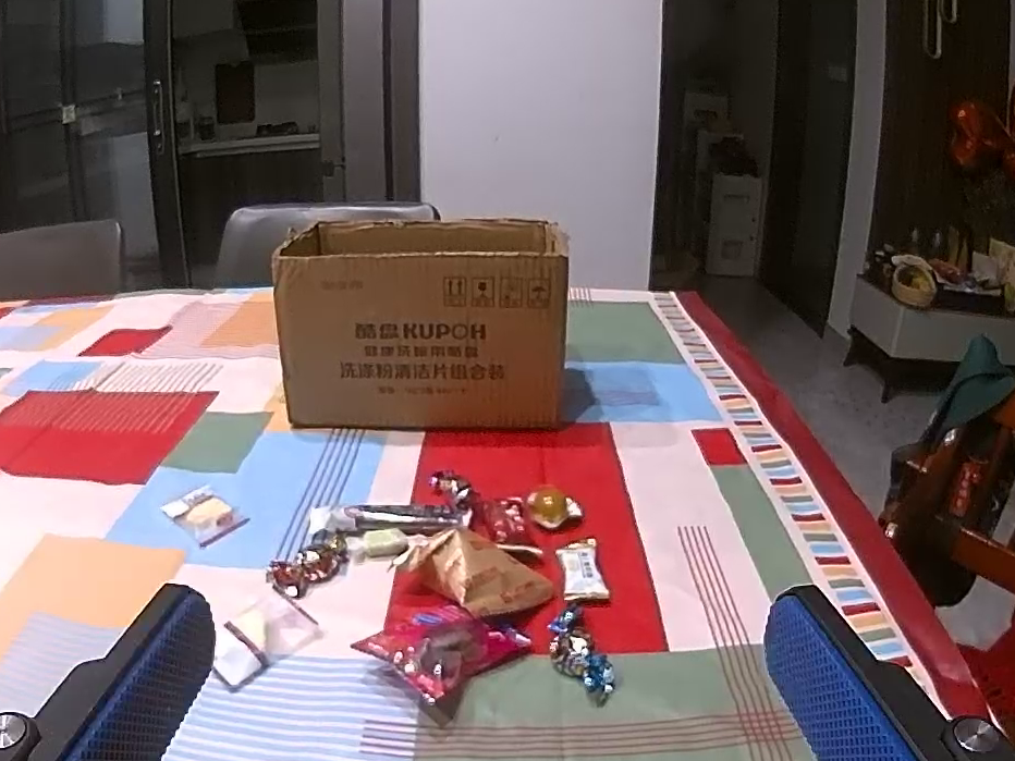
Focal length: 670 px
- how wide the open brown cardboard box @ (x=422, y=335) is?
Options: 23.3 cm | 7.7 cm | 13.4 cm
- 23.3 cm
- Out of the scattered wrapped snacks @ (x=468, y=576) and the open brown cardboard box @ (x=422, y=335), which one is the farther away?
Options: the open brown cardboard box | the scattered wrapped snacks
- the open brown cardboard box
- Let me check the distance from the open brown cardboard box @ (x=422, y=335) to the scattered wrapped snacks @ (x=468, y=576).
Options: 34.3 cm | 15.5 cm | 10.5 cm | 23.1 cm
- 23.1 cm
